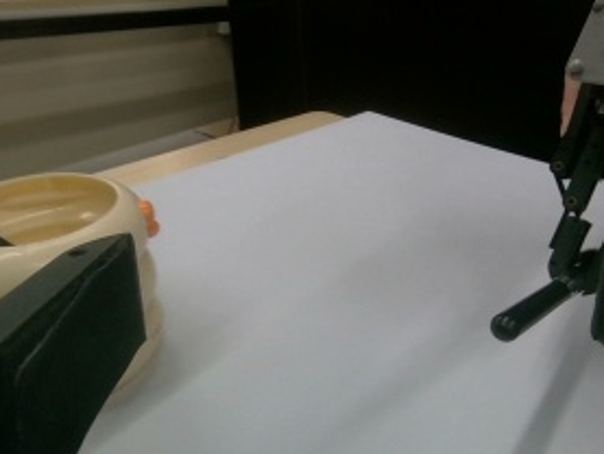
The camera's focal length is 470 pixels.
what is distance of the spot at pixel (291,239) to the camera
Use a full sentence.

Judging by eye, the spot at pixel (291,239) is 400 mm from the camera.

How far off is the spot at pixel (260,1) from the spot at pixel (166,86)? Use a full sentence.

A string stretched from the spot at pixel (166,86) to the spot at pixel (260,1) would measure 512 mm.

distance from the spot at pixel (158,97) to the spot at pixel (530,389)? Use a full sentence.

From the spot at pixel (158,97) to the spot at pixel (530,389) it is 1670 mm.

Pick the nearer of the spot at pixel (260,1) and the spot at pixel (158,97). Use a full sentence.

Of the spot at pixel (260,1) and the spot at pixel (158,97), the camera is closer to the spot at pixel (260,1).

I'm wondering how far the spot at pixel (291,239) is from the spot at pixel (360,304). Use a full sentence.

Between the spot at pixel (360,304) and the spot at pixel (291,239), the distance is 97 mm.

